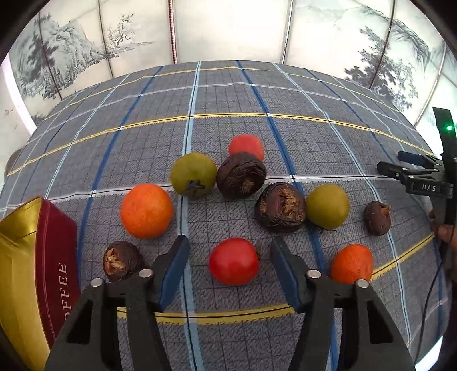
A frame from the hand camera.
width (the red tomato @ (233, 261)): 0.03 m
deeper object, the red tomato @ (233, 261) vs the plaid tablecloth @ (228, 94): The plaid tablecloth
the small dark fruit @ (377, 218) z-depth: 0.12 m
